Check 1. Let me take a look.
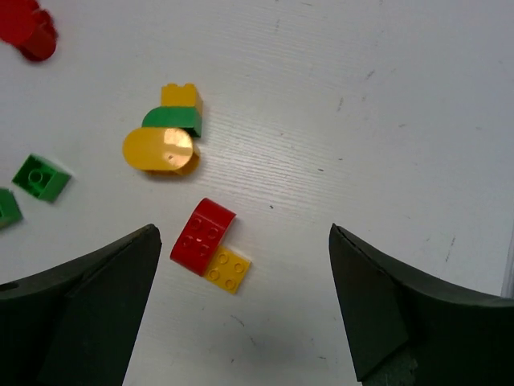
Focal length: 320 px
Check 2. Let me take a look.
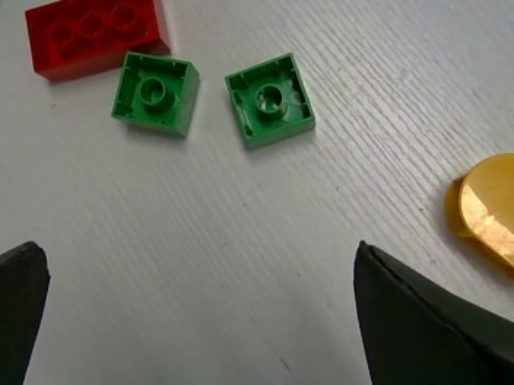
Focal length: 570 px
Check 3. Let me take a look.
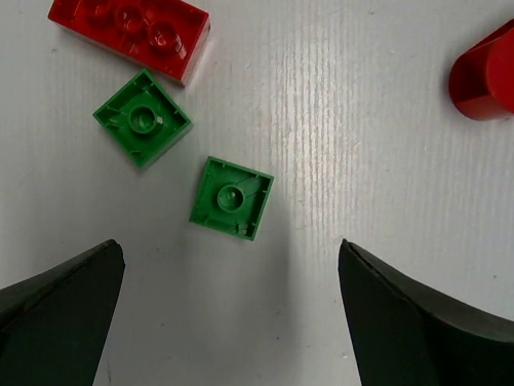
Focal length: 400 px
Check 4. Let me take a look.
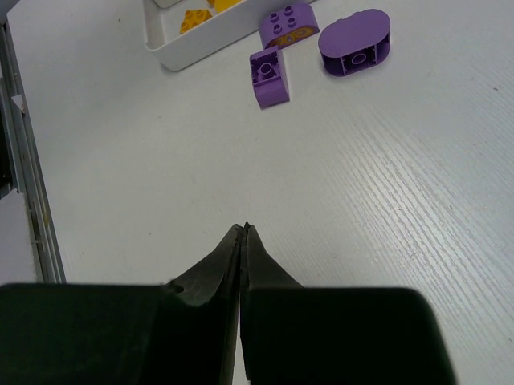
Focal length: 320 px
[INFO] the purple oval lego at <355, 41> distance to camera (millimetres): 278
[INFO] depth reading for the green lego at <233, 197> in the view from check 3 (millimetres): 190
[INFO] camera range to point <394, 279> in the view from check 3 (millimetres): 105
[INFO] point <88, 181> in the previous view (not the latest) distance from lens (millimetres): 202
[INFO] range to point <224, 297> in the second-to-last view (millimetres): 211
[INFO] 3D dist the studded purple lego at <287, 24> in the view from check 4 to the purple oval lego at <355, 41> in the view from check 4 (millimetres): 80
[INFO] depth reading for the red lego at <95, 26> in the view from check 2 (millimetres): 272
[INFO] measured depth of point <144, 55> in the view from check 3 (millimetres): 181
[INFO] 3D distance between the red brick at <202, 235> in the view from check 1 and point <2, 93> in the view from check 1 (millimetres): 261
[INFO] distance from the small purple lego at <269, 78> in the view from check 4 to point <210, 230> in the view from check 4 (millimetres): 165
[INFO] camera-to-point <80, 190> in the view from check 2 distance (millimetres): 282
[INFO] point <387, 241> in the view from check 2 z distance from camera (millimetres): 262
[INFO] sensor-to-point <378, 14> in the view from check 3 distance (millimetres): 205
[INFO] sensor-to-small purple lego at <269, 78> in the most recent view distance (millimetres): 312
